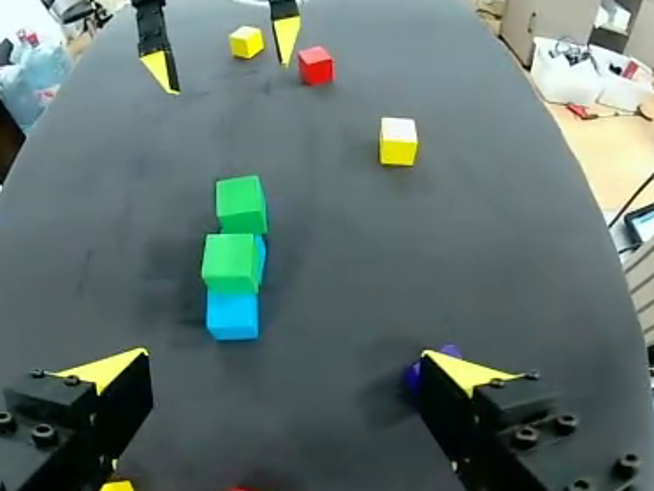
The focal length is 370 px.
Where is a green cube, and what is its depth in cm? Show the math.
Pixel: (227, 252)
Endpoints: (230, 234), (230, 294)
Span in pixels = 294 - 234 = 60 px
Real span ≈ 3.8 cm
Depth = focal length · real span / span in pixels = 370 · 3.8 / 60 = 23.4 cm
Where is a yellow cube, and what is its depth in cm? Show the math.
Pixel: (396, 132)
Endpoints: (399, 118), (399, 164)
Span in pixels = 164 - 118 = 46 px
Real span ≈ 4.1 cm
Depth = focal length · real span / span in pixels = 370 · 4.1 / 46 = 33.0 cm
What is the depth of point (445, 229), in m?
0.28
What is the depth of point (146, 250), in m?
0.30
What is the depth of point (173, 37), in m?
0.52
